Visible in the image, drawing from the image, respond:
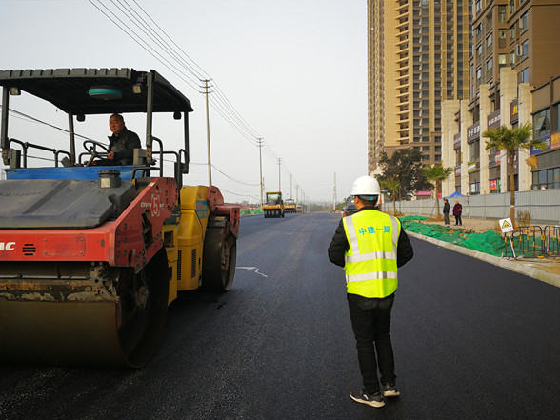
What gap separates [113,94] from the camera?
452 cm

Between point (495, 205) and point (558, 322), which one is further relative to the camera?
point (495, 205)

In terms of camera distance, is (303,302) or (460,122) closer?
(303,302)

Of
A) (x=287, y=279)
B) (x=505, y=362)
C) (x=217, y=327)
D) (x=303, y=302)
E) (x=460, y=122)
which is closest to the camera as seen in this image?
(x=505, y=362)

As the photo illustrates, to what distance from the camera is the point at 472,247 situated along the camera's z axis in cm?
1286

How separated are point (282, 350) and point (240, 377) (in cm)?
74

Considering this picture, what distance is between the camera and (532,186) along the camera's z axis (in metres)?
34.3

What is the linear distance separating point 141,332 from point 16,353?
1.01m

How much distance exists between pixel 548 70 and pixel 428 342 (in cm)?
4123

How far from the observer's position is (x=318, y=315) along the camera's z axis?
215 inches

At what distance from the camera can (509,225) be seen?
972cm

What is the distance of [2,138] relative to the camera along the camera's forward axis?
4353mm

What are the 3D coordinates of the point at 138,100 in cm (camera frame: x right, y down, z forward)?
(-165, -128, 492)

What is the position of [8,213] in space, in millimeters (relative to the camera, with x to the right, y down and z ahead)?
(-1957, 27, 3022)

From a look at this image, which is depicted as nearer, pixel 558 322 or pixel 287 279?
pixel 558 322

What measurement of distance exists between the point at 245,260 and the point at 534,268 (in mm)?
6500

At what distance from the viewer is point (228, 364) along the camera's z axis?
3.78m

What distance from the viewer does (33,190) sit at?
3341 millimetres

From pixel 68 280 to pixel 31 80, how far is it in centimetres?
254

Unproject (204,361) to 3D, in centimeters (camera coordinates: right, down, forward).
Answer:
(-69, 139, 384)

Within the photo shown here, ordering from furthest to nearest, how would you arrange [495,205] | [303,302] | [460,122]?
[460,122]
[495,205]
[303,302]

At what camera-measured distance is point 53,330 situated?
296cm

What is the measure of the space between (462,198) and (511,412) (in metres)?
34.8
